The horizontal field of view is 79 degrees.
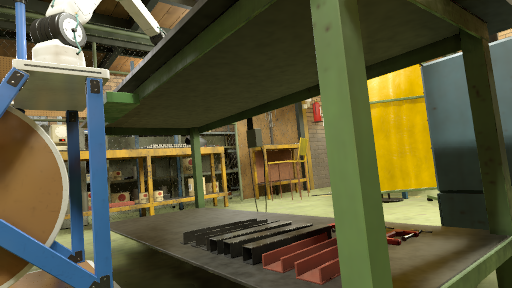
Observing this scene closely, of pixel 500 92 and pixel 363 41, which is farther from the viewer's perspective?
pixel 500 92

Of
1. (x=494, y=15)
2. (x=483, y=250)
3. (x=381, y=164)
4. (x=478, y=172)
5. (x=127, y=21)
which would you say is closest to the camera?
(x=483, y=250)

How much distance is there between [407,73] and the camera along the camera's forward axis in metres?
3.053

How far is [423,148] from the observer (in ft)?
9.779

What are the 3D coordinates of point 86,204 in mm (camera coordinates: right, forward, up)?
(-1803, 3301, -644)

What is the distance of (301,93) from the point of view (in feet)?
5.501

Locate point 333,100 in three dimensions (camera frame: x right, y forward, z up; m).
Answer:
(0.133, 0.532, 0.075)

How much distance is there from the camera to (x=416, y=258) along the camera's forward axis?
31.91 inches

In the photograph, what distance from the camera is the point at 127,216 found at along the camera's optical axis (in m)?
4.255

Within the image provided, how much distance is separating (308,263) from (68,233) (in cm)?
323.4

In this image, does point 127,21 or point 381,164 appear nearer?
point 381,164

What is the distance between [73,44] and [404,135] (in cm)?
285.8

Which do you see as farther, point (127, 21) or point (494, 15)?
point (127, 21)

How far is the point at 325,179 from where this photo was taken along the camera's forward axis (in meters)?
6.160

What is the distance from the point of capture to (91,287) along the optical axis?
34.87 inches

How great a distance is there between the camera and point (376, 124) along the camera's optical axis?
120.76 inches

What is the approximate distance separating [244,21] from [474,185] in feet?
4.585

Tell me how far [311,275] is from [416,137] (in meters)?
2.699

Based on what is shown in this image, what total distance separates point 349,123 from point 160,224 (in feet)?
5.252

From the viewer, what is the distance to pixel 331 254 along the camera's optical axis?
0.843 meters

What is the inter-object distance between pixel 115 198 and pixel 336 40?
4059 mm

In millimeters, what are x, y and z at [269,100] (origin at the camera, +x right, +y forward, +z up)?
(81, 1866, 262)

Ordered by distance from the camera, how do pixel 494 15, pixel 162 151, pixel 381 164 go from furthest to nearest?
1. pixel 162 151
2. pixel 381 164
3. pixel 494 15
